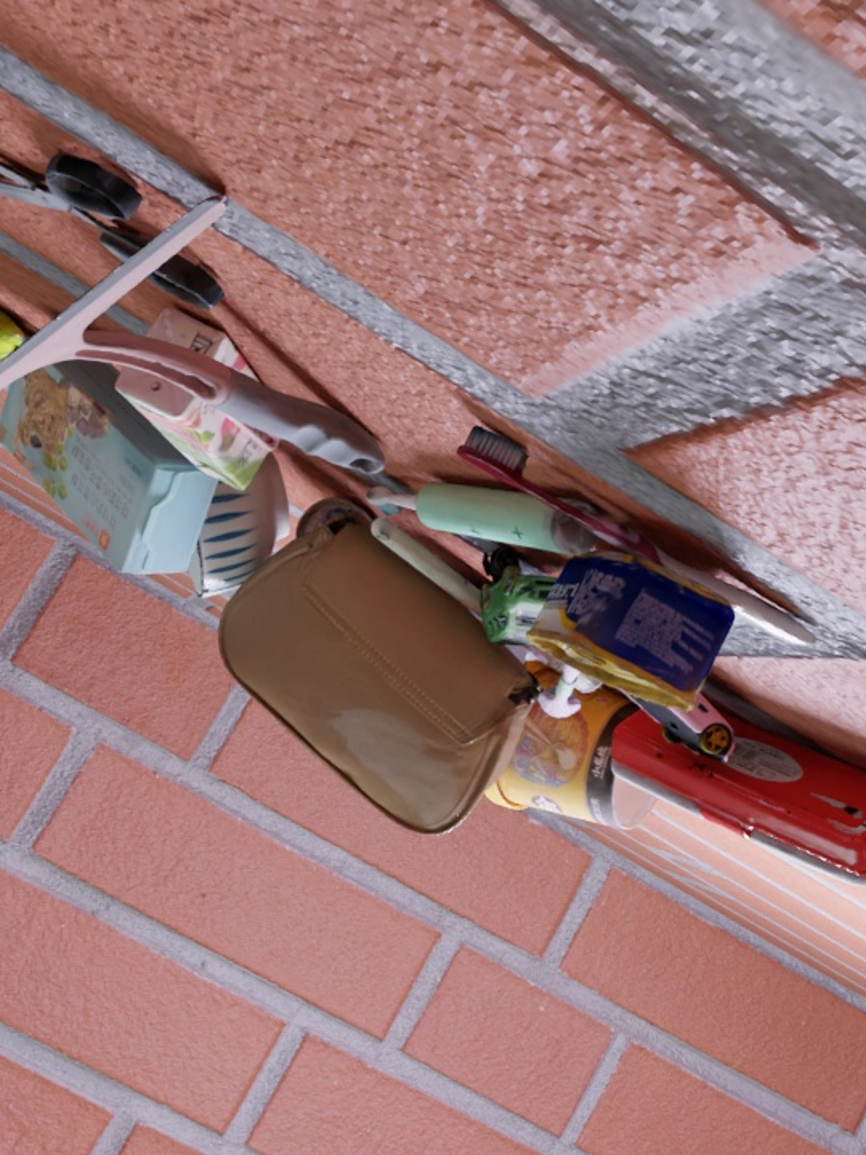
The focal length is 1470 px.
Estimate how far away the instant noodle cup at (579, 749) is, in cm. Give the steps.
Edge pixels: (485, 796), (653, 797)
Real size across the view ~ 13.0 cm
Size in the image = sqrt((653 - 485)**2 + (797 - 796)**2) = 168 px
Distance from the camera = focal length * real size / size in the image = 1470 * 13.0 / 168 = 113.8 cm
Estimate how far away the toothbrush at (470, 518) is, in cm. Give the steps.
Edge pixels: (368, 494), (595, 535)
Real size across the view ~ 12.1 cm
Size in the image = sqrt((595 - 368)**2 + (535 - 494)**2) = 231 px
Distance from the camera = focal length * real size / size in the image = 1470 * 12.1 / 231 = 77.0 cm
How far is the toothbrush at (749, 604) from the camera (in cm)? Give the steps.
Edge pixels: (466, 437), (815, 641)
Real size across the view ~ 18.3 cm
Size in the image = sqrt((815 - 466)**2 + (641 - 437)**2) = 404 px
Distance from the camera = focal length * real size / size in the image = 1470 * 18.3 / 404 = 66.6 cm
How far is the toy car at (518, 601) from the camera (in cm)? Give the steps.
Edge pixels: (526, 570), (494, 642)
Real size across the view ~ 4.5 cm
Size in the image = sqrt((526 - 494)**2 + (642 - 570)**2) = 79 px
Distance from the camera = focal length * real size / size in the image = 1470 * 4.5 / 79 = 83.7 cm
